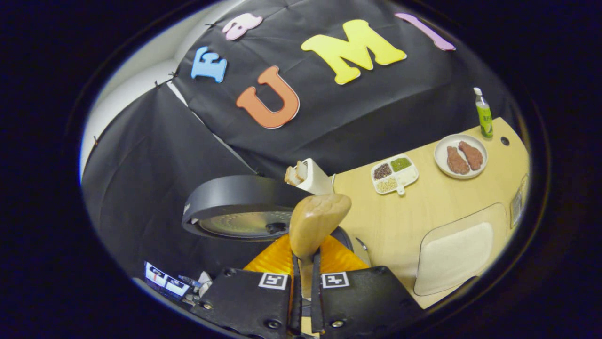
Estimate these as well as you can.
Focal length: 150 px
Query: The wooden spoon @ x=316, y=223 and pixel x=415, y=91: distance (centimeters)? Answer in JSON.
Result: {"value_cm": 70.0}
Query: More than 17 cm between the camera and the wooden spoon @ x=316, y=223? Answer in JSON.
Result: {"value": false}
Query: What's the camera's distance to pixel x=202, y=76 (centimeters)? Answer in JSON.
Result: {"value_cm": 58.4}
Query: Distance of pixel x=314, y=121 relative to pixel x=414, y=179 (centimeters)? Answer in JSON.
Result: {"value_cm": 50.7}
